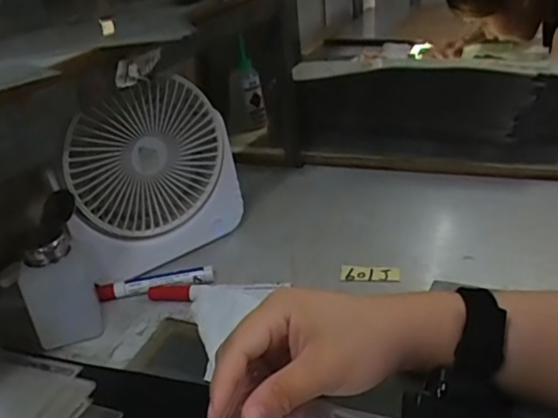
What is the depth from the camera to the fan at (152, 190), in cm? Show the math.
Edge pixels: (68, 223), (231, 152)
Actual size across the line of sight ≈ 17.9 cm
Apparent size = √((231 − 68)² + (223 − 152)²) = 178 px
Focal length ≈ 560 px
Depth = focal length × actual size / apparent size = 560 × 17.9 / 178 = 56.3 cm
